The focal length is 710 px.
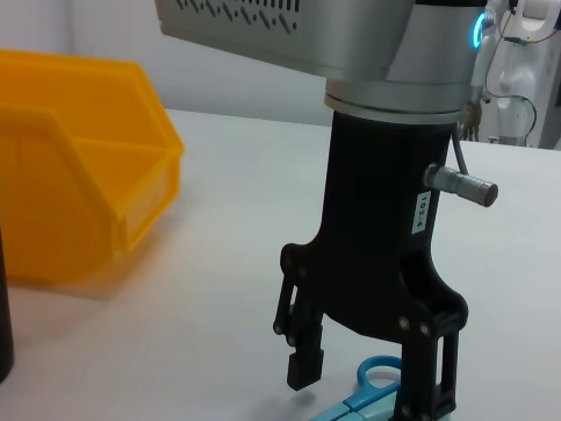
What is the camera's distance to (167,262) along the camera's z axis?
0.50 meters

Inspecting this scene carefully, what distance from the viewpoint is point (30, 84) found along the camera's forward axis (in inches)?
21.00

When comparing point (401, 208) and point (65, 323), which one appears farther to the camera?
point (65, 323)

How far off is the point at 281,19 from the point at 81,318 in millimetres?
264

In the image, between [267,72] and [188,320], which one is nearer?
[188,320]

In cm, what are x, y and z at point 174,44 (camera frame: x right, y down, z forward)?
(-12.8, -20.0, 86.6)

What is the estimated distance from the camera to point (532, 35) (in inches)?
71.06

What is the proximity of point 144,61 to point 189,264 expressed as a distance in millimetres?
451

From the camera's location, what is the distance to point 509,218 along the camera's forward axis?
61.8 centimetres

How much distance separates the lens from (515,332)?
0.45m

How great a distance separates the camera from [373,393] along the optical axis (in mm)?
360

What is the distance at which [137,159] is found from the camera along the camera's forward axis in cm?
54.0

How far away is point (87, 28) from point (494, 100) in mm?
1384

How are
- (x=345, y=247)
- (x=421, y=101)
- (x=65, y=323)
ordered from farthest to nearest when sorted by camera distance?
(x=65, y=323) → (x=345, y=247) → (x=421, y=101)

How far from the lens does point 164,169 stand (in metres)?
0.51

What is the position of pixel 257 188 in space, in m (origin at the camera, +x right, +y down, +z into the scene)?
(-0.021, -0.020, 0.646)

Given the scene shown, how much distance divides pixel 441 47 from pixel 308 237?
1.068ft

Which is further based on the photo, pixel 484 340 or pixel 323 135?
pixel 323 135

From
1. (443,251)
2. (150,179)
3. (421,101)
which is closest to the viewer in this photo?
(421,101)

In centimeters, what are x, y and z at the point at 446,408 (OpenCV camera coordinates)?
(7.2, 8.6, 30.7)

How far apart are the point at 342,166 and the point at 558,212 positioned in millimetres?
424

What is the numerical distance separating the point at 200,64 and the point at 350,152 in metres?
0.63

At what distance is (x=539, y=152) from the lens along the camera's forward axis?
0.80 m
